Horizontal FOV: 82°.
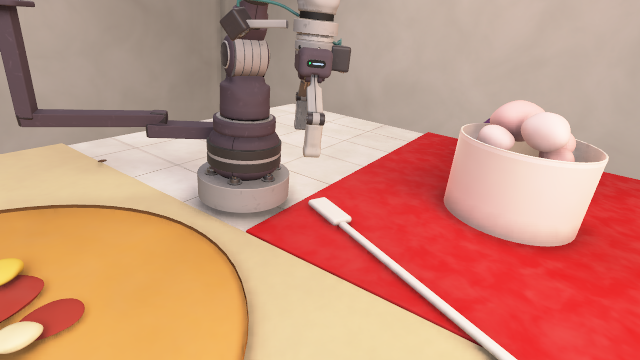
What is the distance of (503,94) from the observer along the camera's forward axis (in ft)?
6.598

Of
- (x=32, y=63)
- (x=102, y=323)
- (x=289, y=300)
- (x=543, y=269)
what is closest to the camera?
(x=102, y=323)

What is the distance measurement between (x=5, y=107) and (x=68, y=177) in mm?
1835

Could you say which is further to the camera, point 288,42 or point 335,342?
point 288,42

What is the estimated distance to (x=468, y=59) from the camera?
2.060m

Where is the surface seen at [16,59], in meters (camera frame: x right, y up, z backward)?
(-0.450, 0.179, -0.542)

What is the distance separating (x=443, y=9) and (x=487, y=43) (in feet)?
1.034

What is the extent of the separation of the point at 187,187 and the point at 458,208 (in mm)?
524

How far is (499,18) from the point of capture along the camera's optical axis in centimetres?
192.3

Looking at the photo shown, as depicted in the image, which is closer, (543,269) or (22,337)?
(22,337)

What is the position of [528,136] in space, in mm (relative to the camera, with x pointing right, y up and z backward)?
(352, 73, -617)

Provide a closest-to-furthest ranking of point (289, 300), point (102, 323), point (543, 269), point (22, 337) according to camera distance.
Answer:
point (22, 337) → point (102, 323) → point (289, 300) → point (543, 269)

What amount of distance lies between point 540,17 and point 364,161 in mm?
1515

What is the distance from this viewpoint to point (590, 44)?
1.748 m

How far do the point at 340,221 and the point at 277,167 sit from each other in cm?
17.7

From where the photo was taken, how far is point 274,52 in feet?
9.165

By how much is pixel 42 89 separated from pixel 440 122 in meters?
2.358

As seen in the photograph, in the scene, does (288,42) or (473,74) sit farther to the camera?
(288,42)

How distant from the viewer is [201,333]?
1.211 ft

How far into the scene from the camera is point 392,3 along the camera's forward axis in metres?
2.206

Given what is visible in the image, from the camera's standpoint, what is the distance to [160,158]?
2.802ft

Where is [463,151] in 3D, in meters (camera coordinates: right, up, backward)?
(0.262, 0.052, -0.667)

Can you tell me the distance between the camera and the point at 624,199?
851 mm
